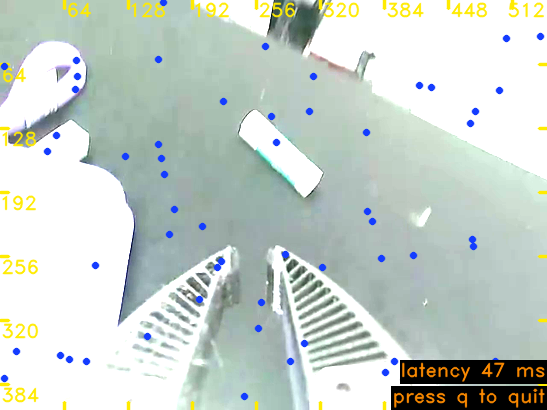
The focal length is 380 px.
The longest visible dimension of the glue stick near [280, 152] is 8.4 cm.
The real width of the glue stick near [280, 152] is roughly 2.4 cm.
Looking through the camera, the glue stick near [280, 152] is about 31.7 cm away.
